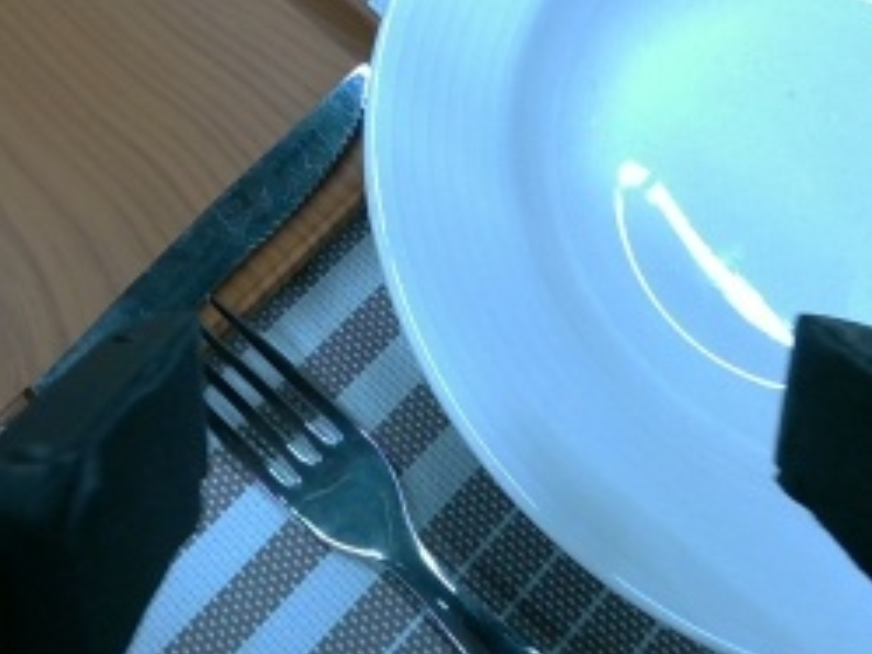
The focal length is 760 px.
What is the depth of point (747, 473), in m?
0.149
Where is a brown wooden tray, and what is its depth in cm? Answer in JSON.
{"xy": [1, 68], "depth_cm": 18.7}
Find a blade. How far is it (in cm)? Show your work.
Location: (253, 208)
Opposite edges: (193, 221), (237, 266)
Size in pixels = √((237 − 193)² + (266 − 221)²) = 63 px
Real size ≈ 1.5 cm
Distance from the camera = focal length × real size ÷ size in pixels = 760 × 1.5 ÷ 63 = 18.1 cm
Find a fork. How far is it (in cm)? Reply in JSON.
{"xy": [295, 438], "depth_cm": 16.8}
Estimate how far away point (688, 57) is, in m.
0.186
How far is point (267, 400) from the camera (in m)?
0.170
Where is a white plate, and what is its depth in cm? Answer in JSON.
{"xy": [754, 106], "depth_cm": 18.4}
